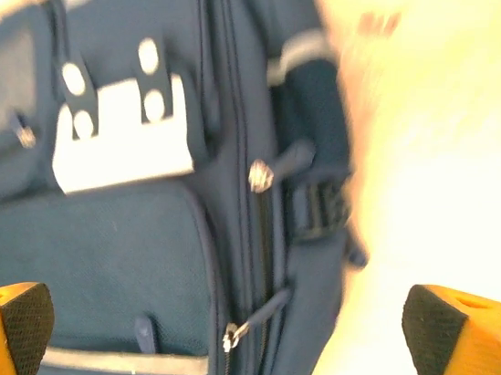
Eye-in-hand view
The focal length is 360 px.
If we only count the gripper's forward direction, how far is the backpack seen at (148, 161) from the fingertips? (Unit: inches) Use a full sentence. Counting only the direction the gripper points, the backpack is ahead of the jaw tips by 5.0 inches.
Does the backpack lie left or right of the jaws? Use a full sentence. Measured against the claw, the backpack lies left.
